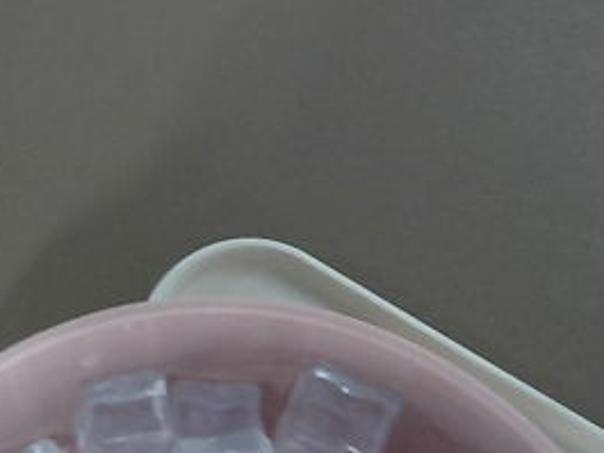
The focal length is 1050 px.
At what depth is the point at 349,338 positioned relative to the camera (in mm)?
242

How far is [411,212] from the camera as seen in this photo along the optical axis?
1.109ft

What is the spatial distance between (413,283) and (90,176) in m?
0.111

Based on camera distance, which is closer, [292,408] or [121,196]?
[292,408]

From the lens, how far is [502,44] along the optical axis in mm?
345

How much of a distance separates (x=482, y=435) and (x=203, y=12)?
175mm

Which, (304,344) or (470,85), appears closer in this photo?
(304,344)

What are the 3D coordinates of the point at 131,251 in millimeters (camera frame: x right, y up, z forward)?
(-55, -8, 340)

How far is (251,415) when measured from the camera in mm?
278

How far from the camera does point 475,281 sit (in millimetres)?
333

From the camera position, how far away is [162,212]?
0.342 meters

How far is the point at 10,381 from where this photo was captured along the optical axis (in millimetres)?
241

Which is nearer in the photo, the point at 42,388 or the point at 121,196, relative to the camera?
the point at 42,388

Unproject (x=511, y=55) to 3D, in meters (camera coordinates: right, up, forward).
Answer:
(0.068, 0.056, 0.345)

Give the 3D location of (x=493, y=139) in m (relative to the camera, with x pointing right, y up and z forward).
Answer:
(0.061, 0.028, 0.340)

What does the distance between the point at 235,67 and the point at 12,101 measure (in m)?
0.077

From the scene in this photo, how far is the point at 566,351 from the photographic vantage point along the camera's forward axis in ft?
1.077

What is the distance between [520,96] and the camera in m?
0.342

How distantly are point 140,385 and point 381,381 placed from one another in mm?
62

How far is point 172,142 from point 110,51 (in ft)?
0.128

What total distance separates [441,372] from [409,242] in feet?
0.347
